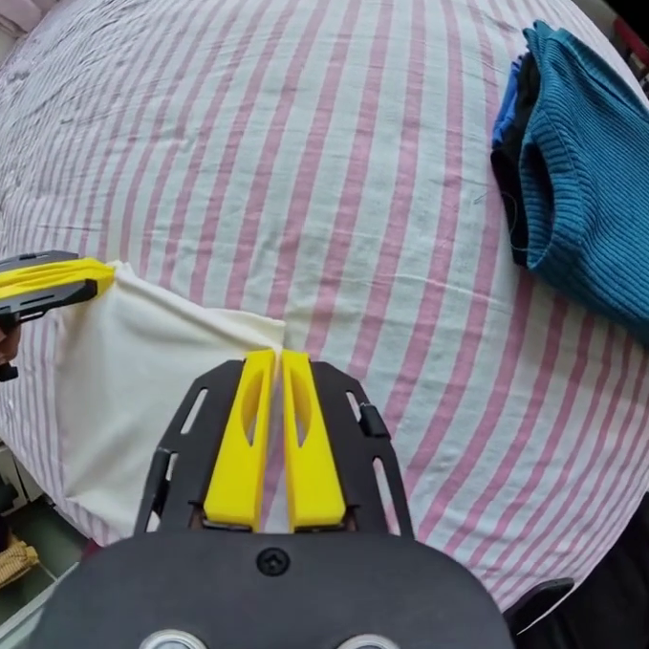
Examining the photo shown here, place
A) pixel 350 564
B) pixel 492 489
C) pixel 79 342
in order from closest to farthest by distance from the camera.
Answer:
pixel 350 564 < pixel 492 489 < pixel 79 342

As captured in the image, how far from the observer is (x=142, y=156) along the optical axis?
8.52 inches

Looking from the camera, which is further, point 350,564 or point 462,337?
point 462,337

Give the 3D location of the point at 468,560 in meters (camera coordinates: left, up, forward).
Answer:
(-0.158, -0.223, 0.182)

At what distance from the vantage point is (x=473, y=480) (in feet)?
0.599

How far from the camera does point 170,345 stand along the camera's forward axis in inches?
7.98

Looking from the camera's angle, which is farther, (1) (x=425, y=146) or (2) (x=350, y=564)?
(1) (x=425, y=146)

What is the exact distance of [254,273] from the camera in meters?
0.205

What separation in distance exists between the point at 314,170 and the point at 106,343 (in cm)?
24.9

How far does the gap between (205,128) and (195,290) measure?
165mm

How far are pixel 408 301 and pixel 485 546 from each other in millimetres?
245

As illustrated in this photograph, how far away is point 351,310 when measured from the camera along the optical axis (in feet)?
0.651

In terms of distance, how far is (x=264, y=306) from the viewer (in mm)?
206

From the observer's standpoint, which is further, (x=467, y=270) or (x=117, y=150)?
(x=117, y=150)

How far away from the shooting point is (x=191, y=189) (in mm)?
210

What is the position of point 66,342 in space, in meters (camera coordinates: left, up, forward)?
(0.291, -0.012, 0.212)

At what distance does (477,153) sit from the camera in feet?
0.601

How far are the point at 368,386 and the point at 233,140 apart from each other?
24.0 centimetres

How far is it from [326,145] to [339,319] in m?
0.142

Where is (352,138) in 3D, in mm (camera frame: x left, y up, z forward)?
(-28, 152, 194)

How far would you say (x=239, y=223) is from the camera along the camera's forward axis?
0.205 m

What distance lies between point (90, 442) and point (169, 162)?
329 mm

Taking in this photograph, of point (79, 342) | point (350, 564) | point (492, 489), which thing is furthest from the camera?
point (79, 342)
